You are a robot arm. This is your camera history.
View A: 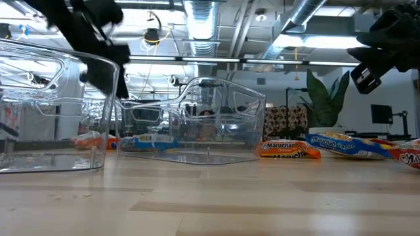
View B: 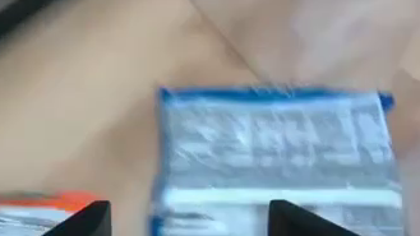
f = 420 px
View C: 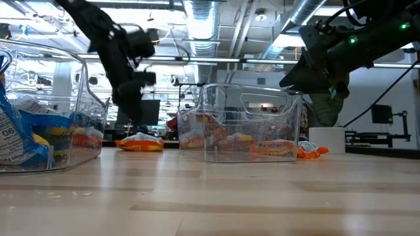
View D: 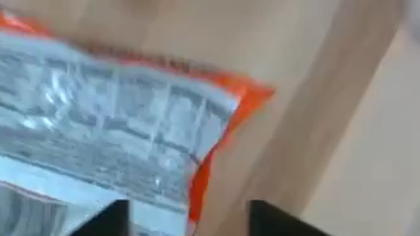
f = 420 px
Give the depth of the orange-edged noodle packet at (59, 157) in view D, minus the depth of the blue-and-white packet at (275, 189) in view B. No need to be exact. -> -33 mm.
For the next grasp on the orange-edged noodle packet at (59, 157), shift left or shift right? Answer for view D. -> Left.
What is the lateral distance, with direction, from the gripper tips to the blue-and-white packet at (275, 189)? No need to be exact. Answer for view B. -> 50 mm to the right.
